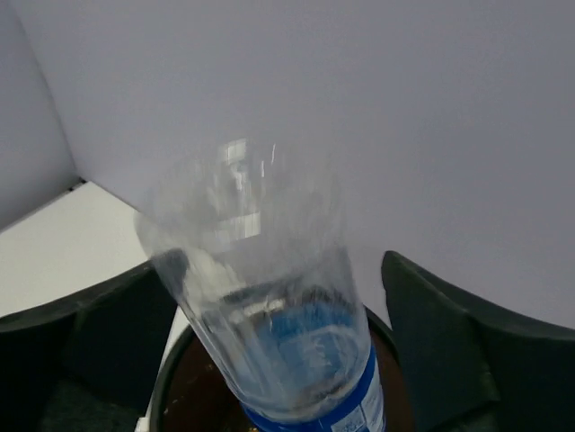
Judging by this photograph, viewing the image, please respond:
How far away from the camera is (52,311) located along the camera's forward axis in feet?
0.27

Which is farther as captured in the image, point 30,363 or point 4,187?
point 4,187

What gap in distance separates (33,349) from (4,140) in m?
0.72

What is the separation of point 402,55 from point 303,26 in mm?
88

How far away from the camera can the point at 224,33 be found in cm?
34.1

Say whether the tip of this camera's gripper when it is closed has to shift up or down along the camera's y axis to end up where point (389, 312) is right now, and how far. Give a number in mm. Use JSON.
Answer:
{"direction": "down", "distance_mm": 20}

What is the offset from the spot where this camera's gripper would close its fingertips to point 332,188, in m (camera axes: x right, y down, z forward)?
(0.045, -0.045, 0.222)

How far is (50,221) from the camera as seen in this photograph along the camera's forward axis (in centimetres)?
63.7

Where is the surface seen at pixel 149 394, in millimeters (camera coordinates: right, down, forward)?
(-49, 60, 116)

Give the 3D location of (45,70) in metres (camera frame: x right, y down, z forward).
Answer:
(-0.422, -0.240, 0.587)

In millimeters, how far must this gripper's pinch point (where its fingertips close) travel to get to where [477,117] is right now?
201

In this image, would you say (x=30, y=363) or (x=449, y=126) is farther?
(x=449, y=126)

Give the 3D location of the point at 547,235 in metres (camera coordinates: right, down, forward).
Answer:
(0.203, 0.018, 0.281)

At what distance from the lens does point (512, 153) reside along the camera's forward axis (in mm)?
260

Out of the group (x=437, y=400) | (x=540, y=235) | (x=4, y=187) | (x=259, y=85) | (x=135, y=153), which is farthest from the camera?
(x=4, y=187)

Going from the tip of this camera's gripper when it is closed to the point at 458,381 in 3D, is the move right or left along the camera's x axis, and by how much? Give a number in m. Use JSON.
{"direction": "right", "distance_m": 0.043}

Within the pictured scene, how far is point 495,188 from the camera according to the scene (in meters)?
0.28

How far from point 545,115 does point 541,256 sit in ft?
0.41

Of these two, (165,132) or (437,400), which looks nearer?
(437,400)

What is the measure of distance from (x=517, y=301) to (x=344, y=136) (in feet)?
0.75

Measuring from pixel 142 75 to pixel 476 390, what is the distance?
1.607 feet

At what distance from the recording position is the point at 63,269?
0.57 metres

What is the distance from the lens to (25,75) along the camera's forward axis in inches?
22.98

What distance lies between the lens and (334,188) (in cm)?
37.1

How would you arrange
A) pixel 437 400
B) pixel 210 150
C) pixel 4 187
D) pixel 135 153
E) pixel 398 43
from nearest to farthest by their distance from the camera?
pixel 437 400
pixel 398 43
pixel 210 150
pixel 135 153
pixel 4 187

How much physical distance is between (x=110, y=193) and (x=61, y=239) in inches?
5.38

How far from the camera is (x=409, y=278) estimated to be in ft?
0.38
